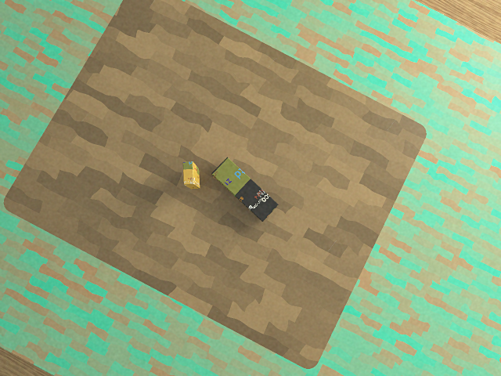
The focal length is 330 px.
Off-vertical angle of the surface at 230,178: 90 deg
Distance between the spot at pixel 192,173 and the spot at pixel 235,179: 7.1 cm
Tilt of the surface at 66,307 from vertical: 90 deg
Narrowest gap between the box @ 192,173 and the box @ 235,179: 2.1 cm
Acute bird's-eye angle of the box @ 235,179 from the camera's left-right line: 43 deg
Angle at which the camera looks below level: 85 deg
